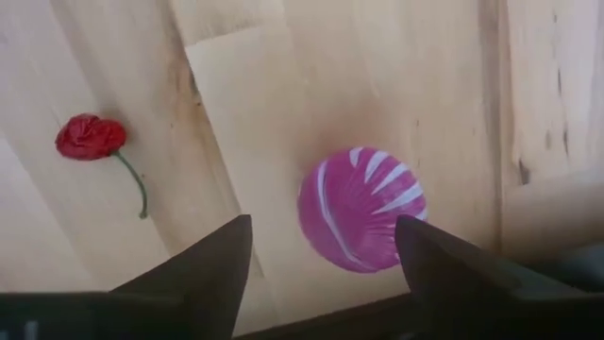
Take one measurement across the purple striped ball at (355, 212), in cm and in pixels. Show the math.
True size ~ 5.1 cm
Edges: (327, 259), (391, 156)
Size in pixels = sqrt((391 - 327)**2 + (259 - 156)**2) = 121 px
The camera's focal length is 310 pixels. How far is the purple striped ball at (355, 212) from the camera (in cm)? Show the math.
Depth = focal length * true size / size in pixels = 310 * 5.1 / 121 = 13.1 cm
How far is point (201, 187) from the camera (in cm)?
15.7
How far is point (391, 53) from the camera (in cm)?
14.3
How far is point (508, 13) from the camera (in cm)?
14.2
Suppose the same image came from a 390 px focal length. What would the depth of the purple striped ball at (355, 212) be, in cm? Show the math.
Depth = focal length * true size / size in pixels = 390 * 5.1 / 121 = 16.4 cm
